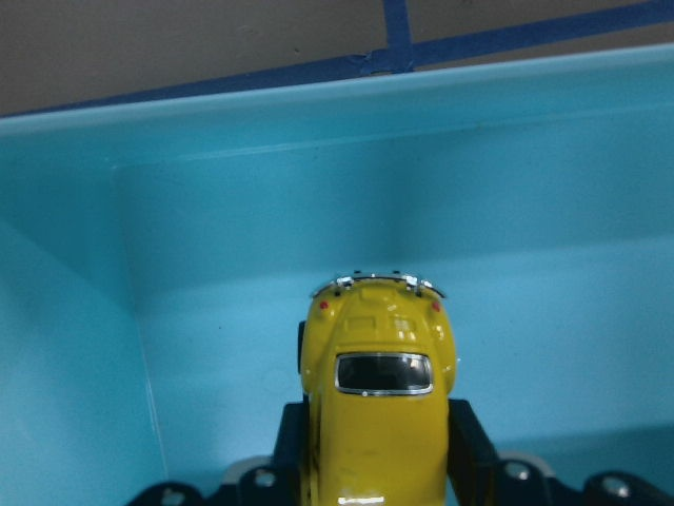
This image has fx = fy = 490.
> distance camera the spot at pixel (646, 202)
(Unit: meters) Tell me briefly.
Close to 0.227 meters.
> Camera distance of the spot at pixel (509, 382), in meters? Tell me briefly.
It's 0.244 meters away.
> Please tell me whether the spot at pixel (85, 480) or the spot at pixel (338, 455) is farther from the camera. Tell me briefly.
I think the spot at pixel (85, 480).
> If I'm looking through this camera, how far away is the spot at pixel (625, 268), in meters? Tell me briefly.
It's about 0.233 meters away.
